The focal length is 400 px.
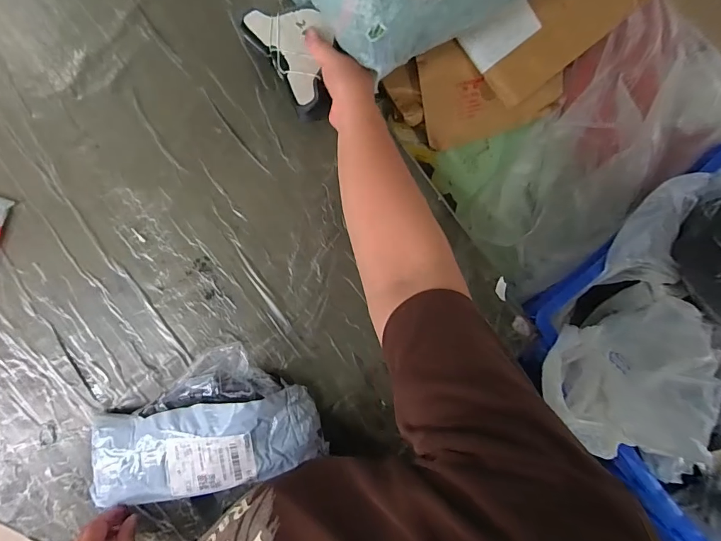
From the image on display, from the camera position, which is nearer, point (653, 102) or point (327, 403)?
point (327, 403)

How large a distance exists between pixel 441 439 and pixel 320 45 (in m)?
0.420

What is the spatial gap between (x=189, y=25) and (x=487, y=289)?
1.855 ft

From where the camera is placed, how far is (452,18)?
440 millimetres

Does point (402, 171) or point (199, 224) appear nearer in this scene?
point (402, 171)

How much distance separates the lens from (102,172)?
1.701 feet

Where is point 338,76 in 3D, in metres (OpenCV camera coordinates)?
(-0.026, -0.213, 0.444)

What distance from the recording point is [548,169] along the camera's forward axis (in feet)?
2.276

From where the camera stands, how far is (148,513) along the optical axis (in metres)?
0.513

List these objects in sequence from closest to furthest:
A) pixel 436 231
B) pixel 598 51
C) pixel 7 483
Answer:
pixel 436 231, pixel 7 483, pixel 598 51

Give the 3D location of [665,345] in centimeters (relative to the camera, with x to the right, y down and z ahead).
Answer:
(35.9, 9.0, 51.6)

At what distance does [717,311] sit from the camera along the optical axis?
2.084ft

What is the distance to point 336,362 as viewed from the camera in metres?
0.572

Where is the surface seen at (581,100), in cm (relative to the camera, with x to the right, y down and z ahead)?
(34.8, -27.1, 68.0)

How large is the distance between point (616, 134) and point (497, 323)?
36.0 cm

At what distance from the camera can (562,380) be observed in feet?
1.895

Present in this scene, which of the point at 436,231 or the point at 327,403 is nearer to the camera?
the point at 436,231

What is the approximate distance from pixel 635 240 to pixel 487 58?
340mm

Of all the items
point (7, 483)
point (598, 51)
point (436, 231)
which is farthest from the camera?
point (598, 51)

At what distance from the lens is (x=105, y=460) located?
1.546 feet

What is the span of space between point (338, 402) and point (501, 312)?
0.899 feet

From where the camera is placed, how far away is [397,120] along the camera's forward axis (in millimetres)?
627

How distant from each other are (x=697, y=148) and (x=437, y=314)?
2.039ft
